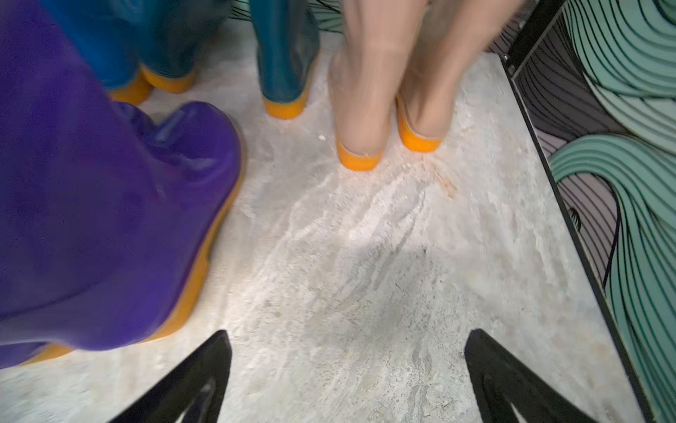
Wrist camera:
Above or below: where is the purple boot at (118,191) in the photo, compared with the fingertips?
above

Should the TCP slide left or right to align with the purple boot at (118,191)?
left

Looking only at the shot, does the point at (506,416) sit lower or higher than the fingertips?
lower

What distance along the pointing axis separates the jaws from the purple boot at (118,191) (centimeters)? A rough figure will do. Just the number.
6

